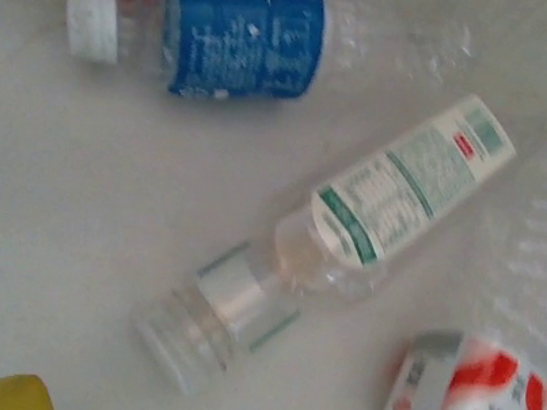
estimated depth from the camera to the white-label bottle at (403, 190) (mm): 235
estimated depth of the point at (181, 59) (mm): 235
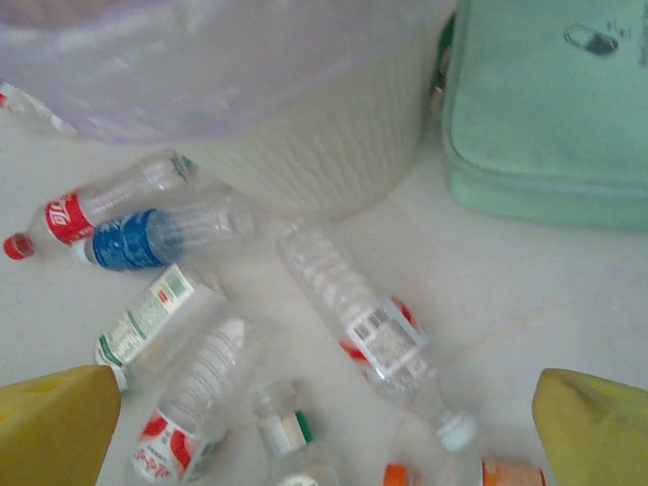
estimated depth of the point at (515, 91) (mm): 325
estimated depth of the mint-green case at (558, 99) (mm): 314
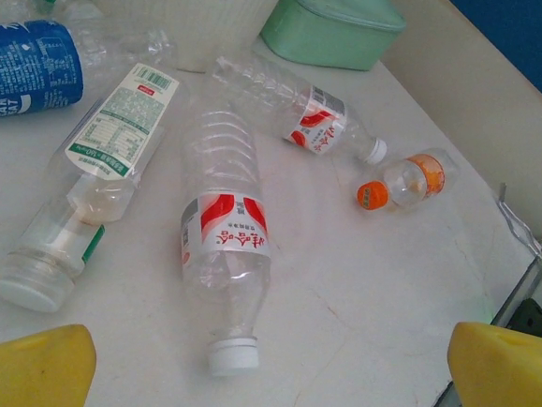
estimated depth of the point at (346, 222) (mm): 405
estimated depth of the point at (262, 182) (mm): 380
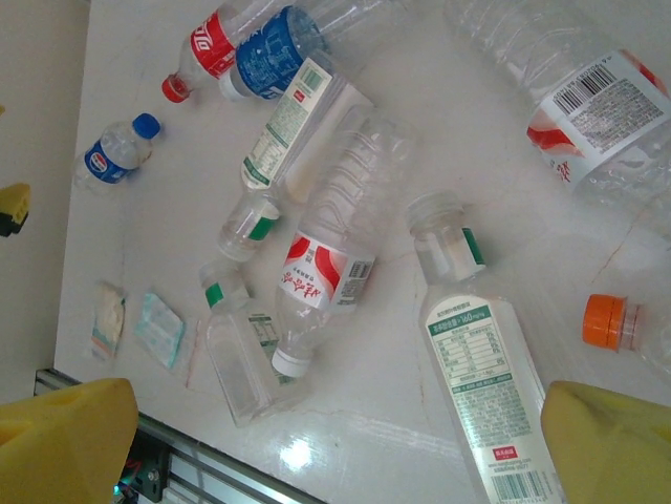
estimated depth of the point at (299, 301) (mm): 323
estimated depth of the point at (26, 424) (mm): 70
